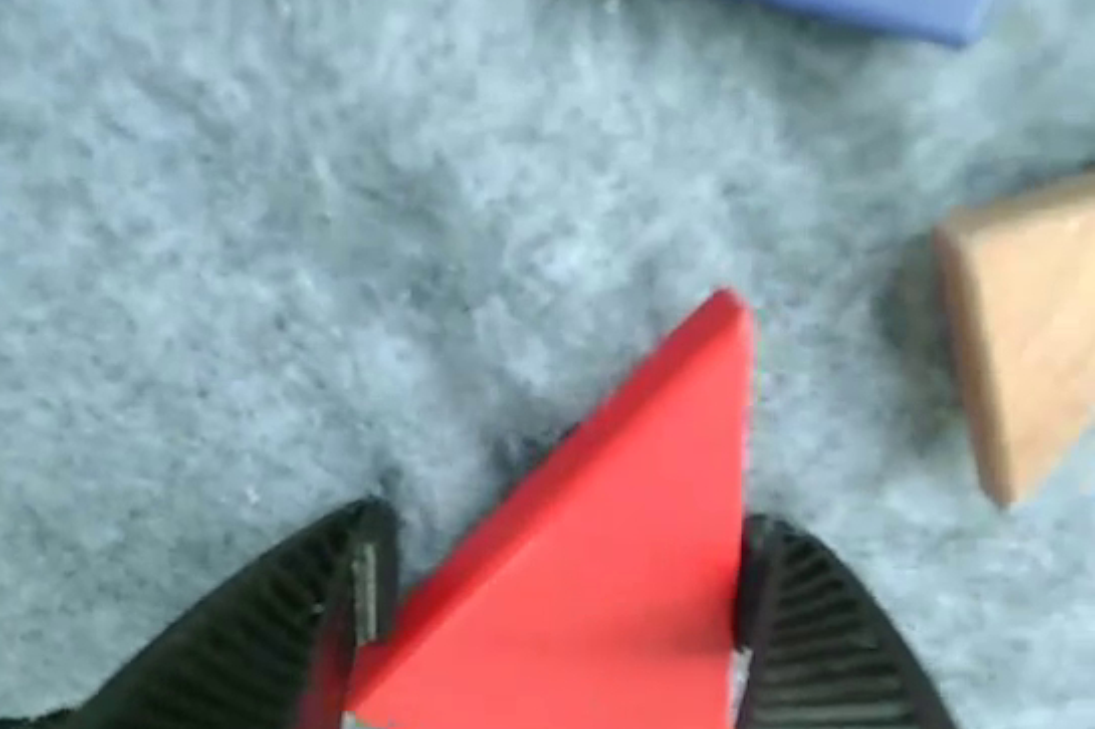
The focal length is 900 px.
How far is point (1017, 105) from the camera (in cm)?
9.4
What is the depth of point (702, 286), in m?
0.10
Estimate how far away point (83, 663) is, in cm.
13.1
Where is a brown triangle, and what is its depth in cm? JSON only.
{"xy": [1017, 256], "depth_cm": 9.4}
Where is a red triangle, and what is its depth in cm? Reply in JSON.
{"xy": [561, 653], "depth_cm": 12.0}
